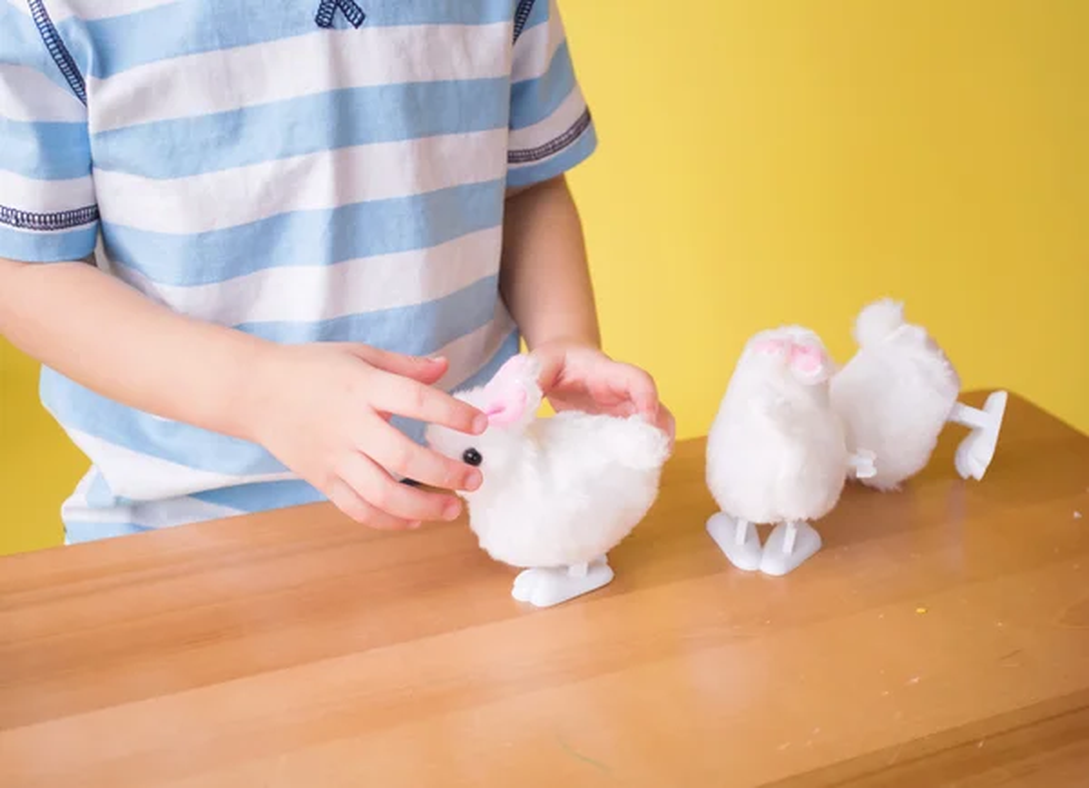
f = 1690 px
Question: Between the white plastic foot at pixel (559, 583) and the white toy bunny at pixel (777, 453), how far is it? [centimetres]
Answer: 10.8 cm

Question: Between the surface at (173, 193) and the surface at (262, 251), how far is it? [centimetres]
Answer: 5.3 cm

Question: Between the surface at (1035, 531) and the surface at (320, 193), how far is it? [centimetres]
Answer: 36.6 cm

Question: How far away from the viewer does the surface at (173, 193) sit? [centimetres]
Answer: 78.9 cm

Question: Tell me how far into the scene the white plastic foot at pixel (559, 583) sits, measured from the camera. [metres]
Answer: 0.710 m

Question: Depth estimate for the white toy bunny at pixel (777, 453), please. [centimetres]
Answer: 72.0 cm

